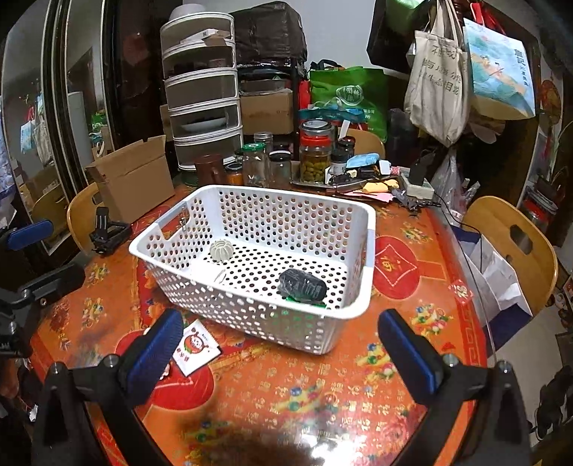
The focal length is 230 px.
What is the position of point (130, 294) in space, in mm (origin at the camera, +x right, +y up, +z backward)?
(-292, -112, -349)

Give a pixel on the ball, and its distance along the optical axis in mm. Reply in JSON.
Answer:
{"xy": [223, 251], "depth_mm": 397}

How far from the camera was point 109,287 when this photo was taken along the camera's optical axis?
1.174 ft

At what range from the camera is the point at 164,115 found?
1017 millimetres

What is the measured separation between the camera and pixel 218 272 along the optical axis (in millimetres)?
381

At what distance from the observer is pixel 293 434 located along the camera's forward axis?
0.18m

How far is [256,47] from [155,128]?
0.70m

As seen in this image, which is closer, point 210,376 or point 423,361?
point 423,361

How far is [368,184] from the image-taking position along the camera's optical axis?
58.8 centimetres

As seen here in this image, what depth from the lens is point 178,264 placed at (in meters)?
0.36

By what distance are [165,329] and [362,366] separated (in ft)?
0.85

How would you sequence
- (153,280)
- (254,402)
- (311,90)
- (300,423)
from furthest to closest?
(311,90) → (153,280) → (254,402) → (300,423)

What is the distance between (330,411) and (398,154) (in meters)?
1.14

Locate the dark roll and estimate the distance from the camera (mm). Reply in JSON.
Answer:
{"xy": [302, 285], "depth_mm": 309}

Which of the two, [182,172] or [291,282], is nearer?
[291,282]

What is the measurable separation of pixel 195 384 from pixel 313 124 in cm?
67.7

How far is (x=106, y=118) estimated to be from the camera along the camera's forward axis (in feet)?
2.33

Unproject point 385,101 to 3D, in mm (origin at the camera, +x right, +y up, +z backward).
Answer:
(489, 652, -928)

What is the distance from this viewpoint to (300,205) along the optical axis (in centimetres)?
37.5
